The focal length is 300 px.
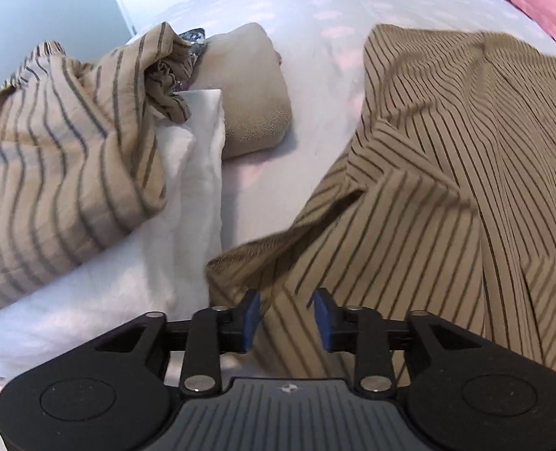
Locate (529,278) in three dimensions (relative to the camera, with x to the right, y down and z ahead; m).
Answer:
(0.216, 0.046, 0.188)

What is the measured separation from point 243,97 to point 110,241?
0.245 m

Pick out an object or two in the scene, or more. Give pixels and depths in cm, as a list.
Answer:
- folded beige towel [255,89]: 31.1 cm
- crumpled striped garment [58,165]: 10.8 cm

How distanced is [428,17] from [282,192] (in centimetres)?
62.4

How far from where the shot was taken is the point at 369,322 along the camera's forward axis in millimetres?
92

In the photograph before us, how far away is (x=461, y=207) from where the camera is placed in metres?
0.212

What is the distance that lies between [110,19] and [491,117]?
8.131 ft

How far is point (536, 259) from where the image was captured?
0.636 ft

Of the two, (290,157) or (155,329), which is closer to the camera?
(155,329)

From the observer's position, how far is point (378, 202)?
0.210 metres

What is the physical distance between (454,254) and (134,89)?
237 mm

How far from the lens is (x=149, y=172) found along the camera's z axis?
0.419 feet

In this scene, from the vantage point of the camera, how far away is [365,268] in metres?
0.204

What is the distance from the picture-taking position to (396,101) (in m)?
0.326

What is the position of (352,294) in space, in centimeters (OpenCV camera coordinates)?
(5.1, 4.8, 19.9)

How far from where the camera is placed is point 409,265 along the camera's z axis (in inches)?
7.93

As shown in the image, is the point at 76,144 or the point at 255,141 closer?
the point at 76,144

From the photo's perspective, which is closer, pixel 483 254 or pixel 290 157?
pixel 483 254
